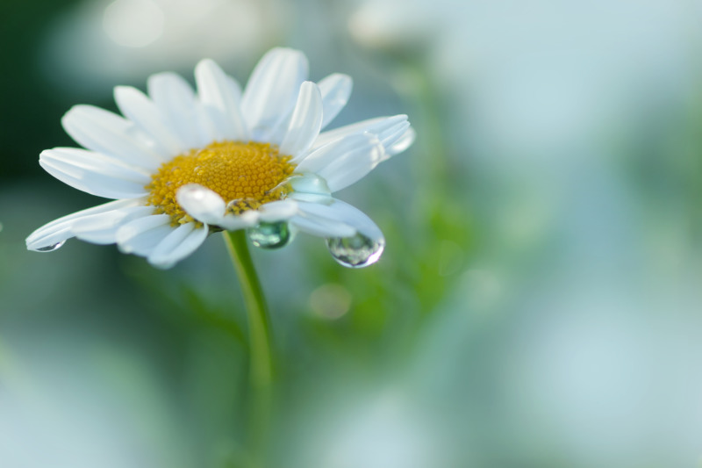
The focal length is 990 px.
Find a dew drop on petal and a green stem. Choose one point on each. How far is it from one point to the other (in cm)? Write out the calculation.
Dew drop on petal: pixel (355, 250), depth ≈ 8.7 cm
Green stem: pixel (255, 341), depth ≈ 10.5 cm
Gap in the image plane ≈ 1.4 cm
Depth gap = 10.5 − 8.7 = 1.8 cm
Total distance = √(gap in the image plane² + depth gap²) = √(1.4² + 1.8²) = 2.3 cm
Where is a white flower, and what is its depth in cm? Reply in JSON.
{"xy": [221, 164], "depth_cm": 9.6}
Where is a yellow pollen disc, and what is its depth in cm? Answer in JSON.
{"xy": [223, 176], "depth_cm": 9.4}
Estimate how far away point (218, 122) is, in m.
0.107
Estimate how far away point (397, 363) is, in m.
0.131
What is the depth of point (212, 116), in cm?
10.7
